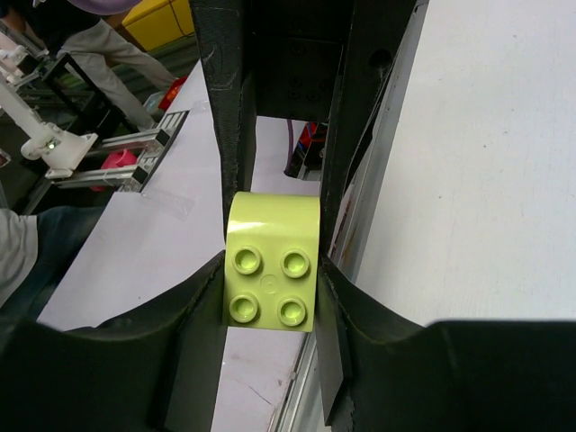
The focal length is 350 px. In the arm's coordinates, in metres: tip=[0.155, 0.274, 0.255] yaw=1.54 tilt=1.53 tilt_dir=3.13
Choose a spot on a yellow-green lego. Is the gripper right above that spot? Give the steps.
Yellow-green lego: at (271, 265)
Going straight down, the gripper lands at: (273, 260)
Error right in the image ≈ 0.013 m
Error up in the image ≈ -0.017 m
Image right, in the arm's axes = (cos(yaw), sin(yaw)) = (cos(1.54), sin(1.54)) = (0.031, 1.000)
Image up, in the arm's axes = (-sin(yaw), cos(yaw)) = (-1.000, 0.031)
Move = error right · image right + error up · image up = 0.013 · (0.031, 1.000) + (-0.017) · (-1.000, 0.031) = (0.017, 0.012) m
Goal = tip + move = (0.155, 0.274) + (0.017, 0.012) = (0.172, 0.286) m
Length of the move = √(0.017² + 0.012²) = 0.021 m
Lined up (within 0.02 m)? 0.021 ≥ 0.02, so no
